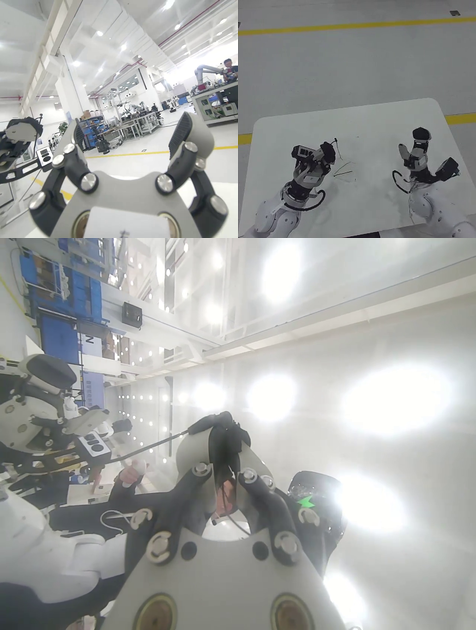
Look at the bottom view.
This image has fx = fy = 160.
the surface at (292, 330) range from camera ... 2.14 meters
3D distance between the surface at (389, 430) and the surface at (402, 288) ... 1.30 meters
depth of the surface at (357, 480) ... 2.09 meters
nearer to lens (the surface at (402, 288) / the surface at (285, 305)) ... the surface at (402, 288)
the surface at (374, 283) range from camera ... 1.61 meters
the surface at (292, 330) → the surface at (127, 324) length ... 2.84 meters
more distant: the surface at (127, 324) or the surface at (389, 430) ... the surface at (127, 324)
